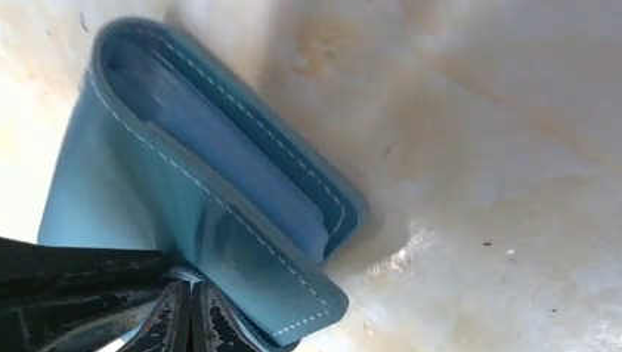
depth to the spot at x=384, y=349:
0.16 meters
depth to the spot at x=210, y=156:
0.13 meters
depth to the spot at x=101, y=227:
0.15 meters
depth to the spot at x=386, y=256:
0.14 meters
